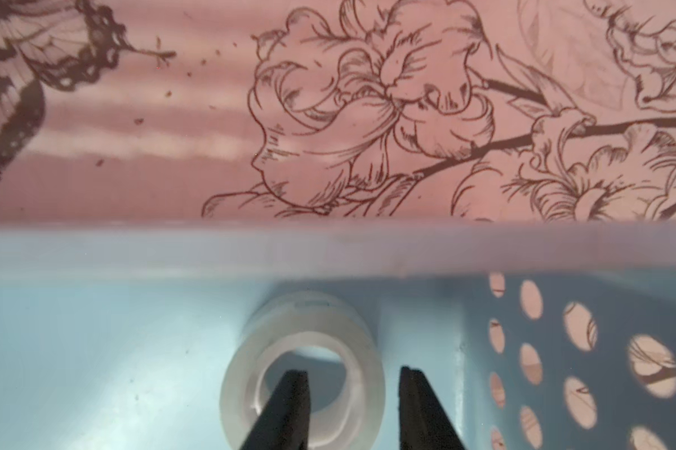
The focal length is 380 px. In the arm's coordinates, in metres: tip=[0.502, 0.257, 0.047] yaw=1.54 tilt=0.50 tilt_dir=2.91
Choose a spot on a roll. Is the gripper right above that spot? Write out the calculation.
Roll: at (301, 319)
Spot straight below the gripper: (352, 370)
Gap right in the image: about -0.014 m
Gap up in the image: about 0.013 m
Image right, in the arm's axes = (cos(yaw), sin(yaw)) = (cos(1.54), sin(1.54)) = (0.031, 1.000)
Image up, in the arm's axes = (-sin(yaw), cos(yaw)) = (-1.000, 0.031)
Move = gap right * image right + gap up * image up = -0.014 * (0.031, 1.000) + 0.013 * (-1.000, 0.031) = (-0.013, -0.014) m
Goal = tip + move = (0.502, 0.257) + (-0.013, -0.014) = (0.489, 0.243) m
Length of the move = sqrt((-0.013)^2 + (-0.014)^2) = 0.019 m
Lined up (within 0.02 m)? 0.019 < 0.02, so yes
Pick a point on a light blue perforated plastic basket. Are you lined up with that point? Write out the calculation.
Light blue perforated plastic basket: at (27, 356)
Spot straight below the gripper: (352, 370)
Gap right in the image: about -0.097 m
Gap up in the image: about 0.000 m
Image right, in the arm's axes = (cos(yaw), sin(yaw)) = (cos(1.54), sin(1.54)) = (0.031, 1.000)
Image up, in the arm's axes = (-sin(yaw), cos(yaw)) = (-1.000, 0.031)
Move = gap right * image right + gap up * image up = -0.097 * (0.031, 1.000) + 0.000 * (-1.000, 0.031) = (-0.003, -0.097) m
Goal = tip + move = (0.502, 0.257) + (-0.003, -0.097) = (0.499, 0.160) m
Length of the move = sqrt((-0.003)^2 + (-0.097)^2) = 0.097 m
Lined up (within 0.02 m)? 0.097 >= 0.02, so no
